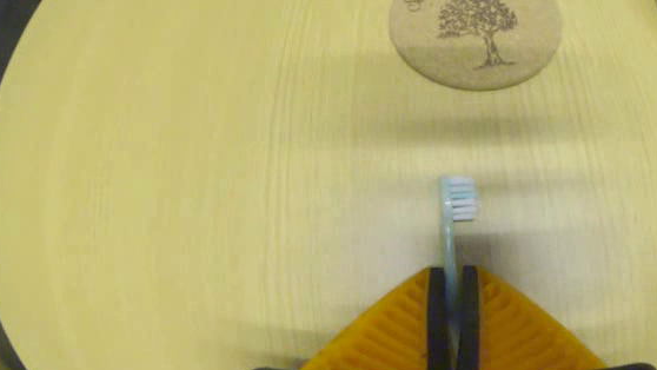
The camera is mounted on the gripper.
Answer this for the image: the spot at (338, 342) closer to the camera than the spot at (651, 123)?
yes
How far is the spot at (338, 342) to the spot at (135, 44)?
0.259 metres
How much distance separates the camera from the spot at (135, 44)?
0.241 metres
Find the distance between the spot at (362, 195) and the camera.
0.163 metres
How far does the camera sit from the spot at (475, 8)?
0.157 metres
